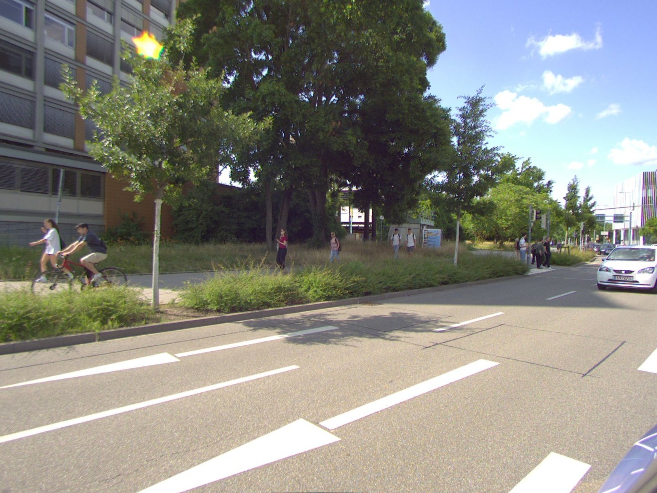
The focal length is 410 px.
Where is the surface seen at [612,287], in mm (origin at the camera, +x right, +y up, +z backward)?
(9683, -1346, -14112)

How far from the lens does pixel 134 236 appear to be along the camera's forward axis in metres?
22.7

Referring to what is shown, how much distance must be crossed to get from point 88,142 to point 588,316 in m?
10.4

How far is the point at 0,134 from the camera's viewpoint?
28.6 meters

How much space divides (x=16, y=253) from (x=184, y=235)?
13399mm

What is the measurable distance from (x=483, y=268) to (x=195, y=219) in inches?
717

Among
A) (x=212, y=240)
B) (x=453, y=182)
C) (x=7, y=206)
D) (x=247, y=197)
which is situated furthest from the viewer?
(x=247, y=197)

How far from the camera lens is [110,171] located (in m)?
7.81

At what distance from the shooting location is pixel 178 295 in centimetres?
832

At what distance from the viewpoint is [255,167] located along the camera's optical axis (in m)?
18.6

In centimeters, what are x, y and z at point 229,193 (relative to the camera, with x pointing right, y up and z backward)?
(-751, 388, -3062)

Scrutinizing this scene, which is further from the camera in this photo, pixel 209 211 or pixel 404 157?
pixel 209 211

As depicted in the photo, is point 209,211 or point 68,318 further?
point 209,211

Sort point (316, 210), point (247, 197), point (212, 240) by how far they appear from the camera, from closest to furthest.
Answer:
point (212, 240) < point (316, 210) < point (247, 197)

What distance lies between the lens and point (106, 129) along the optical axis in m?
6.29

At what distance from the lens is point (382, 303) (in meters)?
10.2

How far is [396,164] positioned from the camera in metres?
21.6

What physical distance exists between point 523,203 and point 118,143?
5019 cm

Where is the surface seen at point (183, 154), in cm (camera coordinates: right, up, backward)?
(-271, 165, -757)

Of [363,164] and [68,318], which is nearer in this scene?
[68,318]

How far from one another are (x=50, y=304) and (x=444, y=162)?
14.0m

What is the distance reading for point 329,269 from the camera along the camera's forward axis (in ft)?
35.1

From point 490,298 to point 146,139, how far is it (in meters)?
9.21
